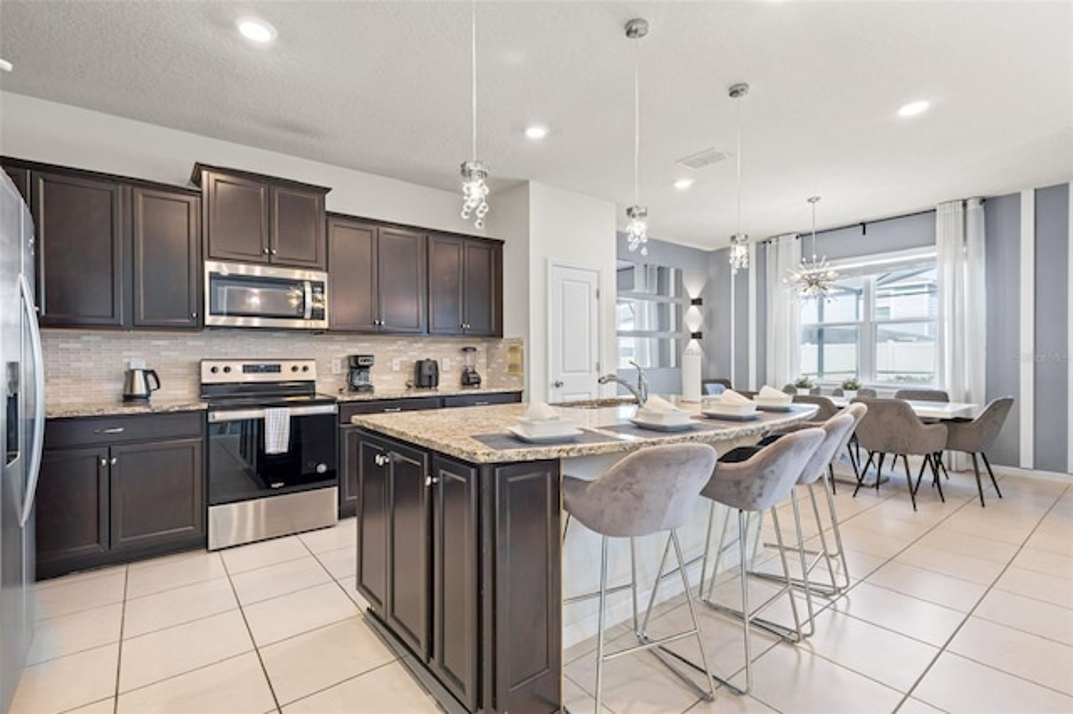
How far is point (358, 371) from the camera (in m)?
4.277
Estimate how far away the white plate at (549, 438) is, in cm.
179.2
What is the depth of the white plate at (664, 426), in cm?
210.7
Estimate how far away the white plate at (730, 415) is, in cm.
247.1
